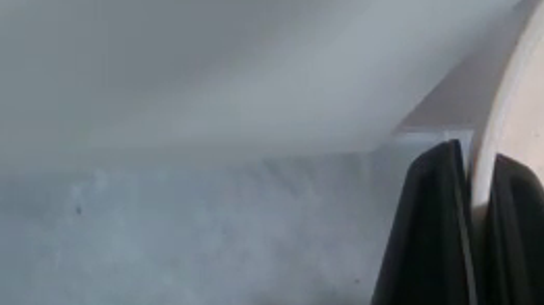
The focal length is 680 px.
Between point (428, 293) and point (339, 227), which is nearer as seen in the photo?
point (428, 293)

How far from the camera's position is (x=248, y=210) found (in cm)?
77.2

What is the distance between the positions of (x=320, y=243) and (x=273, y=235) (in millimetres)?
55

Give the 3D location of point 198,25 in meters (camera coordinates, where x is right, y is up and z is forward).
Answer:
(-0.033, 0.060, 0.346)

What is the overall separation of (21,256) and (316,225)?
0.978 feet

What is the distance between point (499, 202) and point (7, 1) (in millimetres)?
259

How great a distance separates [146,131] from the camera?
0.519 metres

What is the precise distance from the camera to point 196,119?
0.500 m

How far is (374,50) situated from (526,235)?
1.095 feet

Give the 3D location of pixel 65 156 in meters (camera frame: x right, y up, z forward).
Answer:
(-0.151, -0.005, 0.558)

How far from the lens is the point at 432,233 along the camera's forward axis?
8.9 cm

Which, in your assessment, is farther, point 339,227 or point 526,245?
point 339,227

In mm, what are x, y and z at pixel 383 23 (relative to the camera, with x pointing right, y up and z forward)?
(62, 70, 372)

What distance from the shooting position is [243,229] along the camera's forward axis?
2.522ft

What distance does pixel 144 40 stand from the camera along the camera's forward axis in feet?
1.171

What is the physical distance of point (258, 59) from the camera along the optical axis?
40.0cm

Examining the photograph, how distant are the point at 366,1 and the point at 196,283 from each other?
18.98 inches

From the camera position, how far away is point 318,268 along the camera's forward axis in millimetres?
773

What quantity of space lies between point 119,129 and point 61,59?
139 mm

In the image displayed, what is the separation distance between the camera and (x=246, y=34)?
1.194 feet
